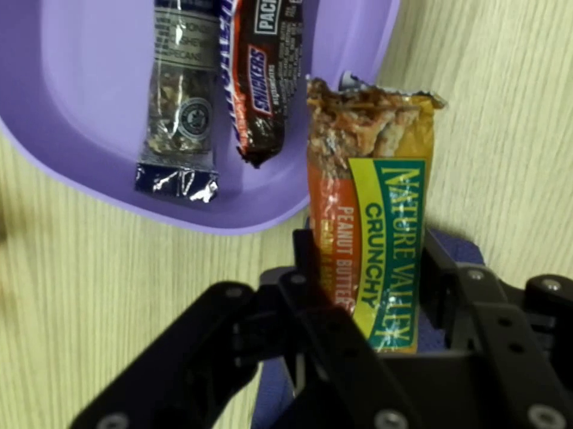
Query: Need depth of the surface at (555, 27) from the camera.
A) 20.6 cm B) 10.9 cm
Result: A)
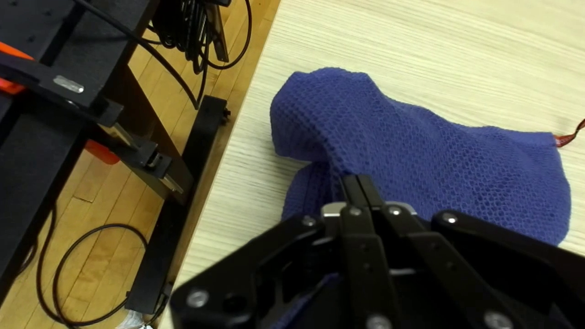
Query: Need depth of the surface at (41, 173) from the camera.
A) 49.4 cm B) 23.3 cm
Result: B)
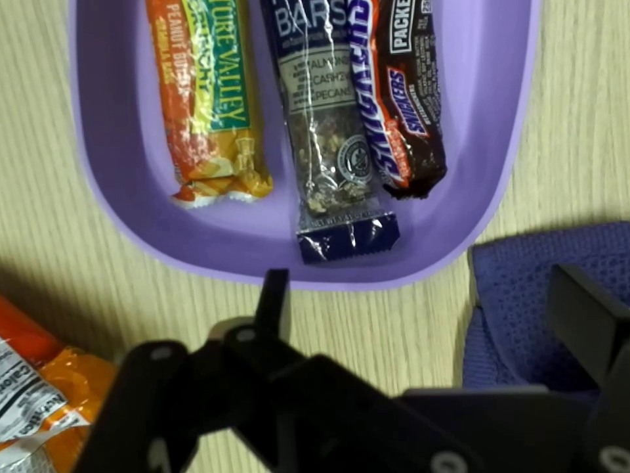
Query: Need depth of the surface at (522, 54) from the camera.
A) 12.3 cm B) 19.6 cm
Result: B)
